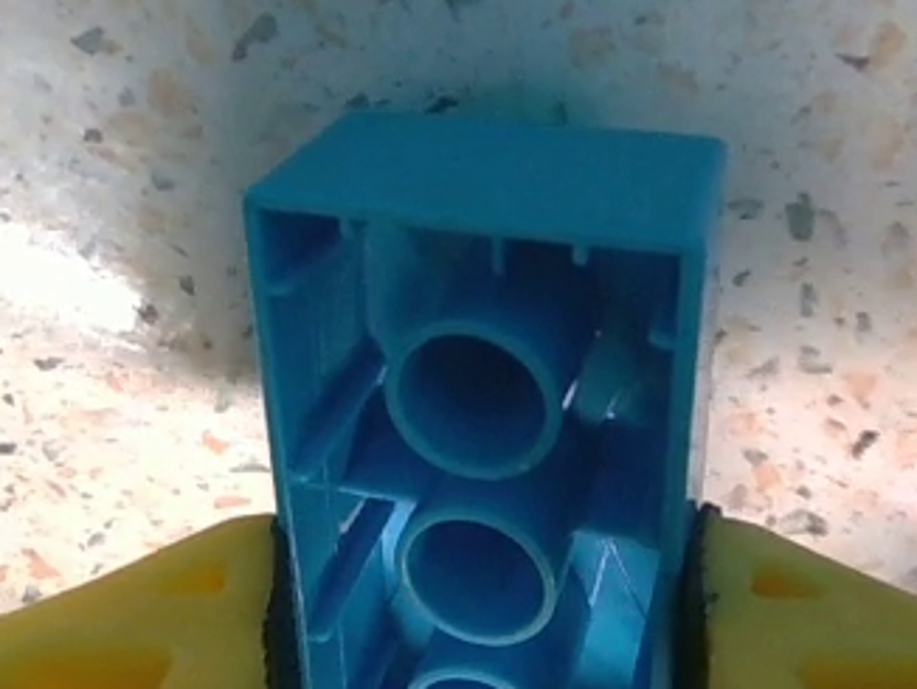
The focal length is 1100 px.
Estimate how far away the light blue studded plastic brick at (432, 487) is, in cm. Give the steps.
Real size ≈ 3.1 cm
Opposite edges: (277, 476), (692, 506)
Apparent size = sqrt((692 - 277)^2 + (506 - 476)^2) = 416 px
Depth = focal length * real size / apparent size = 1100 * 3.1 / 416 = 8.2 cm
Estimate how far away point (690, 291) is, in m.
0.073
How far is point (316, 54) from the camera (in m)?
0.095
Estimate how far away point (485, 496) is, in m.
0.084
